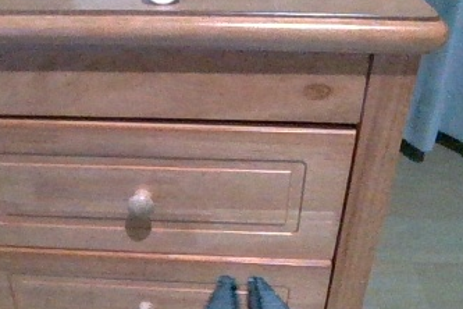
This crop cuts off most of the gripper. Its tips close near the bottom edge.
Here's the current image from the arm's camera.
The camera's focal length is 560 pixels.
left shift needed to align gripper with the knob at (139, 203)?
Yes

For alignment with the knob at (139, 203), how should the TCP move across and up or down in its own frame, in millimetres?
Left by 59 millimetres, down by 225 millimetres

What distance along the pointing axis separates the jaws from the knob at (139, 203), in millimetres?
373 millimetres

